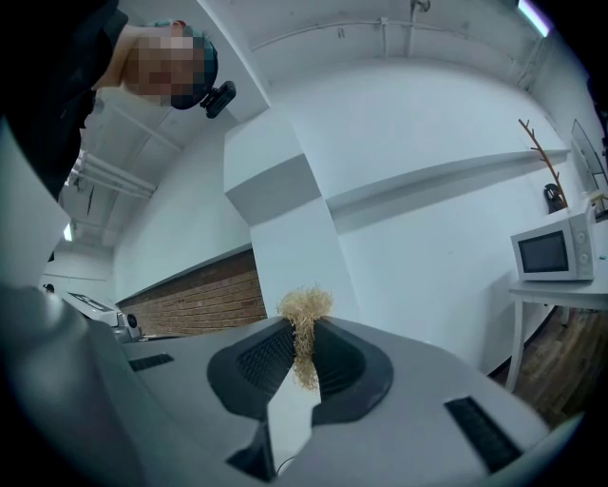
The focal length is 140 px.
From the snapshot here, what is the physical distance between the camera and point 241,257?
813 mm

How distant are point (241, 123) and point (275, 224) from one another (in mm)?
576

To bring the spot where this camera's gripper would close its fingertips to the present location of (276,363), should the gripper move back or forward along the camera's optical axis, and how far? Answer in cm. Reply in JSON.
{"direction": "back", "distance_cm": 3.1}

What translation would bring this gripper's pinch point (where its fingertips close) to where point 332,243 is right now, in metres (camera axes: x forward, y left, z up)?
(0.396, -0.104, 0.054)

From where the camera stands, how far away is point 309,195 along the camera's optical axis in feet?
1.815

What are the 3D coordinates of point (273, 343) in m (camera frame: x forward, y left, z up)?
(0.073, 0.018, -0.058)

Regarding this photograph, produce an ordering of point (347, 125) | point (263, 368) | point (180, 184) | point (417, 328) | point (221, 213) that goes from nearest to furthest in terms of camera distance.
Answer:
1. point (263, 368)
2. point (417, 328)
3. point (347, 125)
4. point (221, 213)
5. point (180, 184)

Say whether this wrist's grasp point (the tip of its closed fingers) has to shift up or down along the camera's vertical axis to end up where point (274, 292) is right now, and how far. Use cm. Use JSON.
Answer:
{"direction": "down", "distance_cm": 14.5}

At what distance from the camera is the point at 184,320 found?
0.974 metres

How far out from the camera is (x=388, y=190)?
587mm

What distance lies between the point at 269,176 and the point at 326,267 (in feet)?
1.342

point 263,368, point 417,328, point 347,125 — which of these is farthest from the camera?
point 347,125

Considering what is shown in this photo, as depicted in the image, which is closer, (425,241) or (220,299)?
(425,241)

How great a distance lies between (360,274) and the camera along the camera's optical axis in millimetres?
582

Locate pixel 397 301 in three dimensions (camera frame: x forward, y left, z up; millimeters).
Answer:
(518, -391, -247)

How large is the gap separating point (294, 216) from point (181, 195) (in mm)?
1148

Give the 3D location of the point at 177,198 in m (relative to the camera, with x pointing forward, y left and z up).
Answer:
(1.011, 1.151, 0.406)

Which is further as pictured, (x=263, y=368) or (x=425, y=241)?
(x=425, y=241)

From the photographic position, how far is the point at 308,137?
63.4cm

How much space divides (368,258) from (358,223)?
0.526 ft

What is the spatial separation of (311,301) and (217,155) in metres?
1.287

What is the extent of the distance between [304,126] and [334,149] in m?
0.265

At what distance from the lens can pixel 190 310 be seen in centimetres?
94.7

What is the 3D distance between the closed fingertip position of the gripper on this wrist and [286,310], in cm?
1.1

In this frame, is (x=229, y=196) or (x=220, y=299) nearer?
(x=229, y=196)

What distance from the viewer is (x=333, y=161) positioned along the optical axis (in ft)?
1.885

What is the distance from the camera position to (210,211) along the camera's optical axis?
2.691 ft
